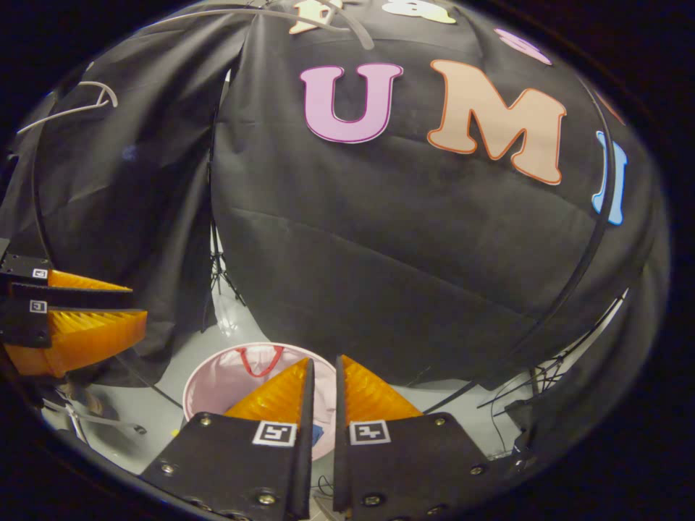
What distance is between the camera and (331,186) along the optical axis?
0.56 metres

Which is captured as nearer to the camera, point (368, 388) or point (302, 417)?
point (302, 417)

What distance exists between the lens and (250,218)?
702 mm

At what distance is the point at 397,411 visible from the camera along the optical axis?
0.08 m

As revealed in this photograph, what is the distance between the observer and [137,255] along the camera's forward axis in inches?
22.54

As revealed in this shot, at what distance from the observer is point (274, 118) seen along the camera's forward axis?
1.712 ft

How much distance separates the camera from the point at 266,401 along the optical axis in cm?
8.2

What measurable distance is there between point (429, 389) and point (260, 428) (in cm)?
114.6

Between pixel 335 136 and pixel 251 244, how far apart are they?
0.49 metres

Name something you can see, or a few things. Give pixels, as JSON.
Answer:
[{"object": "bare white wire hanger", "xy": [71, 107]}]

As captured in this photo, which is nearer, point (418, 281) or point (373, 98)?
point (373, 98)

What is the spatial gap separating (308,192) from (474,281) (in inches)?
20.25

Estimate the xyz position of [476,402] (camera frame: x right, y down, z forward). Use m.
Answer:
(0.700, 0.821, 0.836)

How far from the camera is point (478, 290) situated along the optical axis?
0.54 meters

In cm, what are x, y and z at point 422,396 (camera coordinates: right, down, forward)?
(37.9, 73.3, 88.4)

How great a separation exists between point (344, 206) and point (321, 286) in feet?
0.98

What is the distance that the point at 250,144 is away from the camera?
0.58m

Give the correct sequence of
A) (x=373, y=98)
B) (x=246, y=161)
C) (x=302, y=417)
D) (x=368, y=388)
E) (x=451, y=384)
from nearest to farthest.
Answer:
(x=302, y=417) → (x=368, y=388) → (x=373, y=98) → (x=246, y=161) → (x=451, y=384)
